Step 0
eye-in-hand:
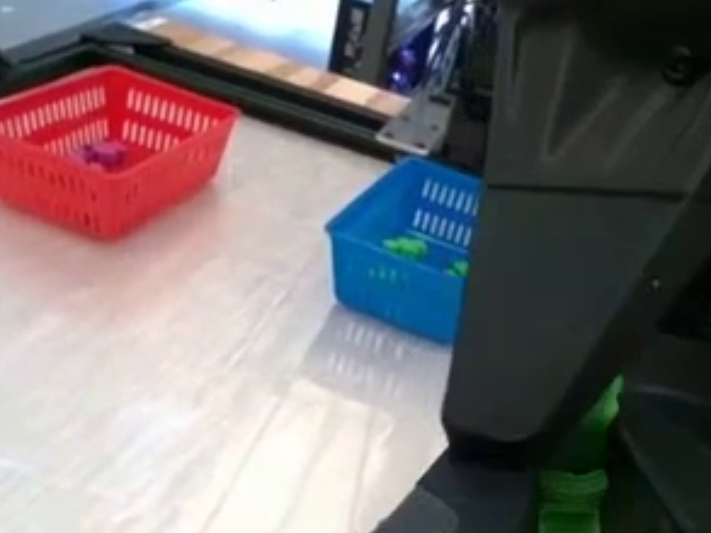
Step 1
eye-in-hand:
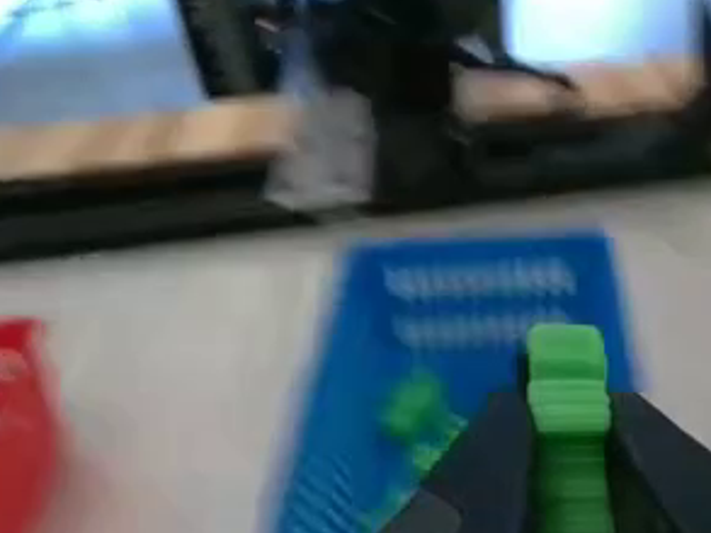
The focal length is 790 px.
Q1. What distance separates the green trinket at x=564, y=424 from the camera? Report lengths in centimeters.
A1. ~9.3 centimeters

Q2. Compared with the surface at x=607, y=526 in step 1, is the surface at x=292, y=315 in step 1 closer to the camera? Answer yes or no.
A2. No

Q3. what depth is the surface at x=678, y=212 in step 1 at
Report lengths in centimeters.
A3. ~41.4 centimeters

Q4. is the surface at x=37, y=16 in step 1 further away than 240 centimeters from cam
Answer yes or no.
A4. Yes

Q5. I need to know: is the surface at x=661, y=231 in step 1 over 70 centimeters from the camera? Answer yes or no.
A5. No

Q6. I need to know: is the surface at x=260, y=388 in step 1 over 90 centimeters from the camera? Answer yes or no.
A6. No

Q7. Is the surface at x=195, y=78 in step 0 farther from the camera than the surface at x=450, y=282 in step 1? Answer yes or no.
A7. Yes

